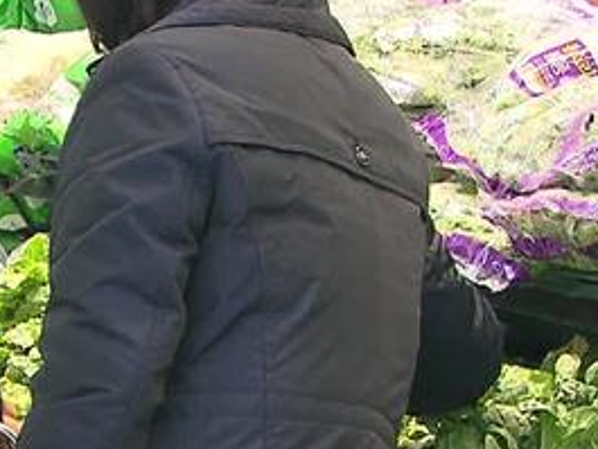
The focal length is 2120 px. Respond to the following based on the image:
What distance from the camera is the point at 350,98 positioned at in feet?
8.59

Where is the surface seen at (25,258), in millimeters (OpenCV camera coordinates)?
(-544, 67, 4219)

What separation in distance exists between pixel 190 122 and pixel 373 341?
13.8 inches

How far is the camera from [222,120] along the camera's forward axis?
244 cm

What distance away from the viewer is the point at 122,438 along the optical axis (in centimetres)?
238

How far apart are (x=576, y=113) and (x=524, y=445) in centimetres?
68

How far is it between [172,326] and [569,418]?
976 mm

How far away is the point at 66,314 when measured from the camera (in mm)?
2439

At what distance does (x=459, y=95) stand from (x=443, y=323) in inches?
41.4

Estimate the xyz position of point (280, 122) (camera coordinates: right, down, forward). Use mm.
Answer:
(-21, -119, 2494)

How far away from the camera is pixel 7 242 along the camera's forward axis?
443 centimetres

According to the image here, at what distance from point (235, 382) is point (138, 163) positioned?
0.27m

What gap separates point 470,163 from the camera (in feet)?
12.2

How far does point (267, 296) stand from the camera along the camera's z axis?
96.2 inches

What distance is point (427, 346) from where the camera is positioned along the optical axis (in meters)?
3.05

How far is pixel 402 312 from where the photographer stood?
261 centimetres

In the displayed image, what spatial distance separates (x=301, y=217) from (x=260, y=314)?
13 cm

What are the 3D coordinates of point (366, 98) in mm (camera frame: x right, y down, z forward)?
(83, -156, 2653)
